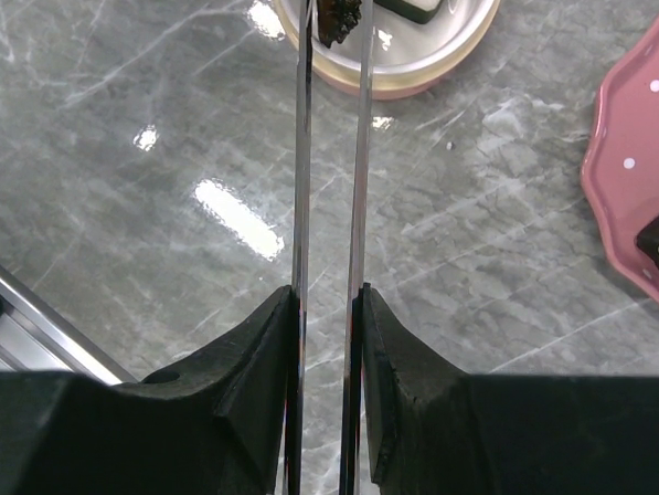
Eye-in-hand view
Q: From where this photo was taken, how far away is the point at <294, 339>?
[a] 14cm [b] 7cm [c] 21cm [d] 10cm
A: a
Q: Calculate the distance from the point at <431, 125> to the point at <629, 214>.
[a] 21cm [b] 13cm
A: b
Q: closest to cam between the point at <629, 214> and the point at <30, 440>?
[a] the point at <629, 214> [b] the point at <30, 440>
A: b
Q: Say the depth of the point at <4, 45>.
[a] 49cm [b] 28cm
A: b
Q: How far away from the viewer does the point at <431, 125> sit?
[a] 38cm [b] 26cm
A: b
